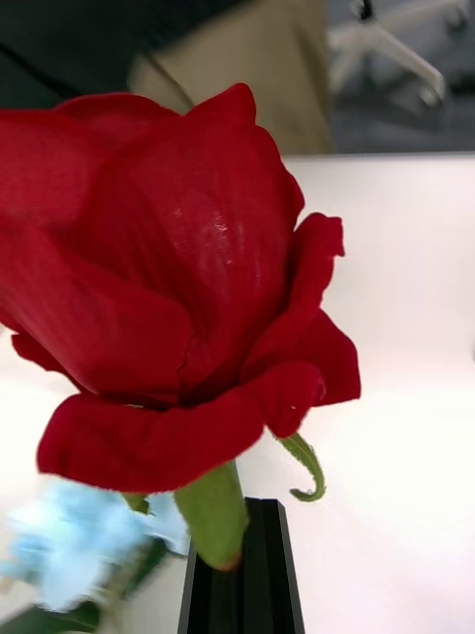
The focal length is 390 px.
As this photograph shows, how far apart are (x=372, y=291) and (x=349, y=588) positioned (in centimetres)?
21.9

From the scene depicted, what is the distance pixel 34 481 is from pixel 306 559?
0.878 ft

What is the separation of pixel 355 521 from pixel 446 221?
25.4cm

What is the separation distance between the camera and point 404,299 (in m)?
0.32

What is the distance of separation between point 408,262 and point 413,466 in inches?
6.52

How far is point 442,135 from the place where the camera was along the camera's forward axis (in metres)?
1.17

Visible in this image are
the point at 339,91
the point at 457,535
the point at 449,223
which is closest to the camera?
the point at 457,535

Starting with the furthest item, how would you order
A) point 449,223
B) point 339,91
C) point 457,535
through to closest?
point 339,91 → point 449,223 → point 457,535

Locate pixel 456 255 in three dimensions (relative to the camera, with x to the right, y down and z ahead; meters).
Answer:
(0.185, -0.052, 0.318)

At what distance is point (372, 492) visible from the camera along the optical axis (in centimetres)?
26.9

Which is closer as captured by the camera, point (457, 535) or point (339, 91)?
point (457, 535)

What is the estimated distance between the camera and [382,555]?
0.25m

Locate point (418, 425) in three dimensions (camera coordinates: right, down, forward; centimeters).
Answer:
(13.3, 7.7, 27.6)

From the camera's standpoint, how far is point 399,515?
0.844 ft

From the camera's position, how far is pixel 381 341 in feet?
1.02

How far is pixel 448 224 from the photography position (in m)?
0.33

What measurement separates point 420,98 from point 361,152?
0.26 meters

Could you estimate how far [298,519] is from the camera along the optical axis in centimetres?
27.8

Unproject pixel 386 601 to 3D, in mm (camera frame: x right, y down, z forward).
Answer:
(96, 178, 241)

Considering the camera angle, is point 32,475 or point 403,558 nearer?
point 403,558

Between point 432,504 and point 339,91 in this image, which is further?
point 339,91

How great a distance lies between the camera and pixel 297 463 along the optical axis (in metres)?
0.29

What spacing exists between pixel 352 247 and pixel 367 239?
0.01 metres
